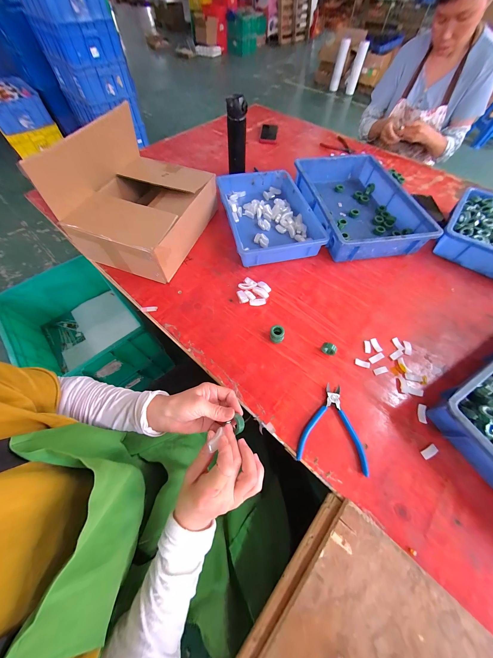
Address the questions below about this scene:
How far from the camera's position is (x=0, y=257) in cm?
149.5

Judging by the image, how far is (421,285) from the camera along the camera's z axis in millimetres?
579

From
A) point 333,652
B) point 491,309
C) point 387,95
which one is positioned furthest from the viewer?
point 387,95

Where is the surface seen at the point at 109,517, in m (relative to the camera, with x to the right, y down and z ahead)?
(-0.168, 0.229, 0.258)

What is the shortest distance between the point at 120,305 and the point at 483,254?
4.484 feet

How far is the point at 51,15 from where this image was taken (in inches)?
52.89

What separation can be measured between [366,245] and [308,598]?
67.3 cm

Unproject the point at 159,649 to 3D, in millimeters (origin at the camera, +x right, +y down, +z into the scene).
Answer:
(-98, 358, 237)

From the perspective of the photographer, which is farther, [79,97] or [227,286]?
[79,97]

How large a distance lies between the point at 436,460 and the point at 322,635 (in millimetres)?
305

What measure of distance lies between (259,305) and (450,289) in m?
0.525

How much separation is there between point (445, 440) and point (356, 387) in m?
0.170

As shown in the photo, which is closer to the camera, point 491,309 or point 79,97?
point 491,309

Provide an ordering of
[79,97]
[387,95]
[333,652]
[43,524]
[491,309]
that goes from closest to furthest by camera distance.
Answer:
[43,524] → [333,652] → [491,309] → [387,95] → [79,97]

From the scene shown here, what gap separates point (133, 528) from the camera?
11.22 inches

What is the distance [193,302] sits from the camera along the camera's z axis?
527 millimetres

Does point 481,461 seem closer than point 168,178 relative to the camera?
Yes

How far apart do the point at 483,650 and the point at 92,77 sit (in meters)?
2.986

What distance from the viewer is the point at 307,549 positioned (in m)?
0.320

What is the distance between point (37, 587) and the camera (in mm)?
187

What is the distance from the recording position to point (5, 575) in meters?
0.176

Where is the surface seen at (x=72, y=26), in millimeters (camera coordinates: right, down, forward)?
(-1124, -1950, 1345)

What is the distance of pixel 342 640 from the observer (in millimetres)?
270
